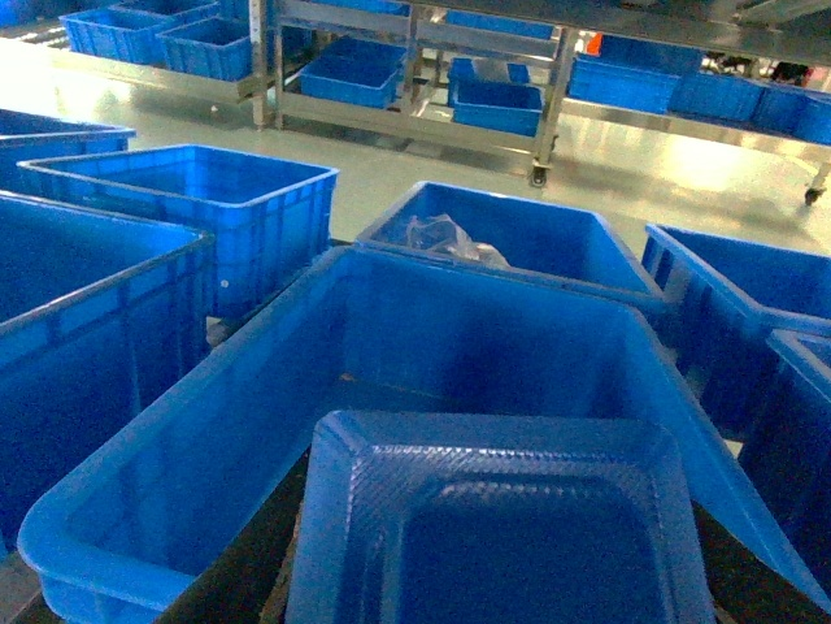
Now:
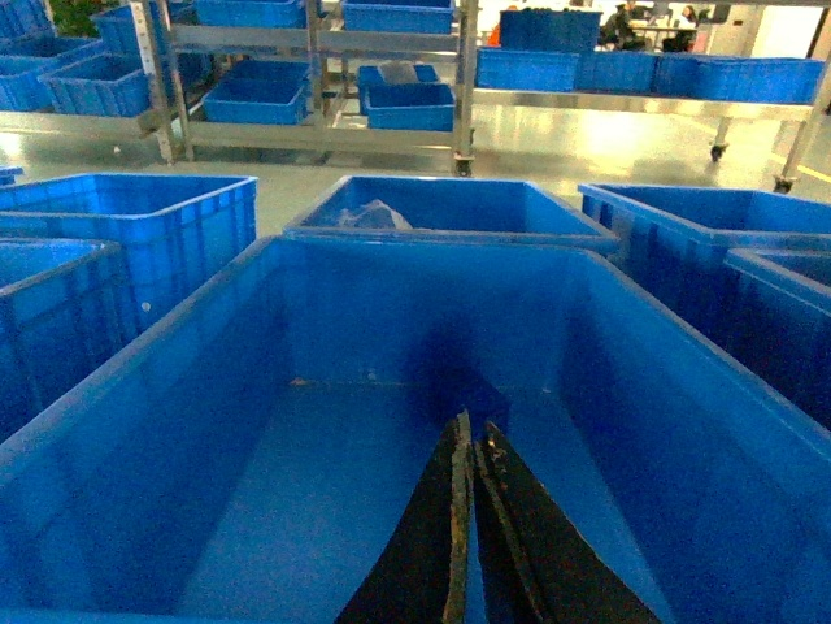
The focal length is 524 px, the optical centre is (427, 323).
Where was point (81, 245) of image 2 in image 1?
[183, 231]
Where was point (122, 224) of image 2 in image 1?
[217, 210]
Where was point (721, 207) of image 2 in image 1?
[791, 268]
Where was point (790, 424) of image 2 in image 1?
[759, 529]
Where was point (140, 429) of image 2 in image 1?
[218, 419]
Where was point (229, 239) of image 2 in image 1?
[304, 227]
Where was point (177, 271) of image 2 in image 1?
[256, 255]
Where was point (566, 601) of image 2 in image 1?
on the gripper
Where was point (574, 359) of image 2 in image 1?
[600, 407]
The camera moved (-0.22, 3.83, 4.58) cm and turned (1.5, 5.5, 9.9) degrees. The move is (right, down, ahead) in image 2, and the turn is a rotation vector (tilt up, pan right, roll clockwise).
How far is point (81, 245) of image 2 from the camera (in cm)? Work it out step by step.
In image 1: (183, 231)
Lens distortion: small
Corrected for the turn = (183, 231) rotated by (-1.5, -5.5, -9.9) degrees = (108, 290)
Disparity in y = 290 - 245 = 45 px
Pixels from centre = 290 - 323 = -33 px
Depth = (focal length * move down - pixels from centre * move ahead) / disparity = (524 * 3.83 - (-33) * 4.58) / 45 = (2006.92 - (-151.14)) / 45 = 2158.06 / 45 = 48.0 cm
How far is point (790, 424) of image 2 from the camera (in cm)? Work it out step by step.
In image 1: (759, 529)
Lens distortion: small
Corrected for the turn = (759, 529) rotated by (-1.5, -5.5, -9.9) degrees = (725, 479)
Disparity in x = 725 - 790 = -65 px
Pixels from centre = 725 - 427 = 298 px
Depth = (focal length * move right - pixels from centre * move ahead) / disparity = (524 * (-0.22) - 298 * 4.58) / (-65) = (-115.28 - 1364.84) / (-65) = -1480.12 / (-65) = 22.8 cm
